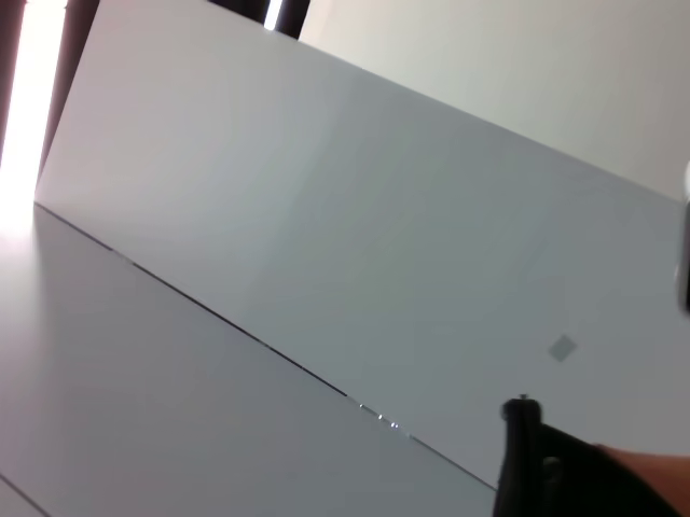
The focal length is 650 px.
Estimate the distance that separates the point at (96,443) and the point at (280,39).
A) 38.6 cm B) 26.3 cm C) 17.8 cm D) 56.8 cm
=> D
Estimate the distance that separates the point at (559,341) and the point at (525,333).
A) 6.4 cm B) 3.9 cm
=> B
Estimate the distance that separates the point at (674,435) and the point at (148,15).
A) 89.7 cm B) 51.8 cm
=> A
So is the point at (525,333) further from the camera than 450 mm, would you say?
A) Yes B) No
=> A
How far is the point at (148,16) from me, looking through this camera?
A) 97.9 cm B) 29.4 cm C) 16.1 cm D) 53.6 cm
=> A
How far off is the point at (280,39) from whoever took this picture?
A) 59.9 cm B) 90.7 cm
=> B
